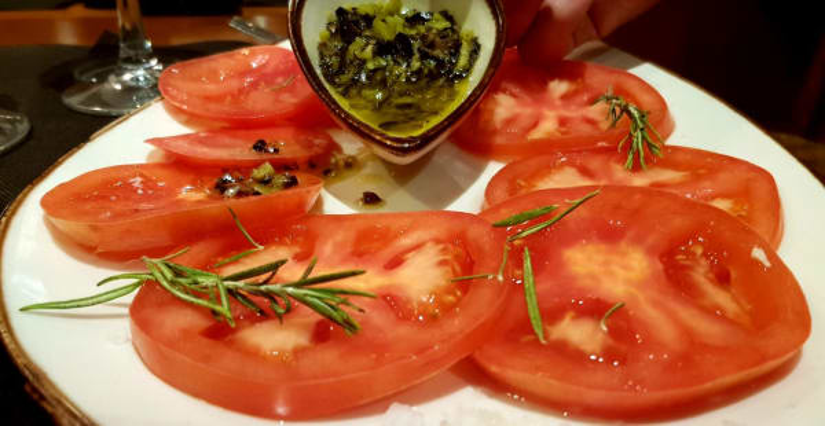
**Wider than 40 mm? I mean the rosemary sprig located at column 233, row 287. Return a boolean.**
False

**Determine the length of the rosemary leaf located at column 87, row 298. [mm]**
30 mm

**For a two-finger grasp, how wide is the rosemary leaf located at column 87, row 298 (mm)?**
2 mm

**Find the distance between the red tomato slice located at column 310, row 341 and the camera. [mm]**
211 mm

